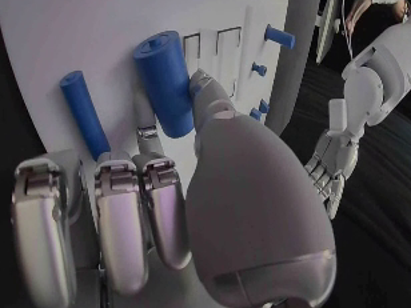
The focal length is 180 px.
Give me the width of the thick blue cylinder near <164, 80>, please. Use mm. Digits only. 32
What distance separates the thick blue cylinder near <164, 80> from the thinner blue peg near <85, 115> in mm? Digits only. 54
camera to the thinner blue peg near <85, 115> distance pls
Use mm. Digits only. 97
